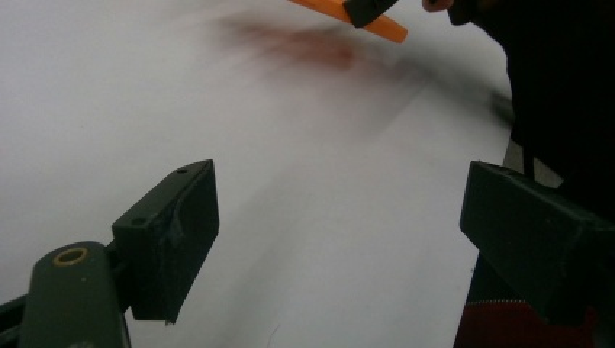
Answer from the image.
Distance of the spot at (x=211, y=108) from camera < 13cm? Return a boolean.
False
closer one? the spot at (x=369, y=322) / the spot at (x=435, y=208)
spot at (x=369, y=322)
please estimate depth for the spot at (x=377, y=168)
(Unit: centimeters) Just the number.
23.4
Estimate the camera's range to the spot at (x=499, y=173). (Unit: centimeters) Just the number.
8.5
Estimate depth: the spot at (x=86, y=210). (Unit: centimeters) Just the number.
15.4
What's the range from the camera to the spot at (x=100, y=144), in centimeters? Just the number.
17.7
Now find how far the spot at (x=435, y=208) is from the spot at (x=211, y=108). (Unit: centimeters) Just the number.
17.6
